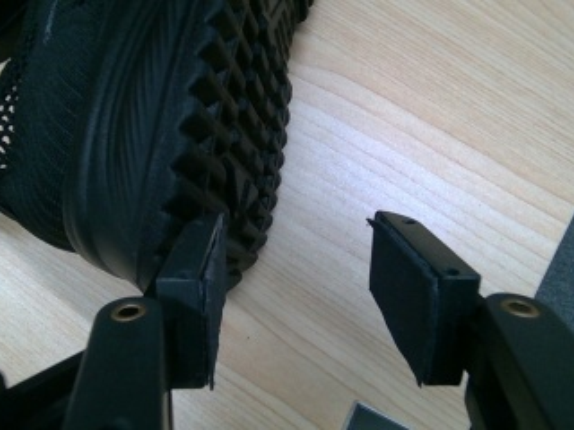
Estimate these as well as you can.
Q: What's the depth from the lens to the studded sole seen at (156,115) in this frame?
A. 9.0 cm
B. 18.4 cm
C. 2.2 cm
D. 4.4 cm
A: A.
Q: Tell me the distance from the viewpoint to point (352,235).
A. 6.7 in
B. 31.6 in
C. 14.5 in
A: A.
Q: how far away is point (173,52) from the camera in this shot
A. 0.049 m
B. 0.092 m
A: B.
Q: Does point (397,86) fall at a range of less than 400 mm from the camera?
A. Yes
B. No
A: A.
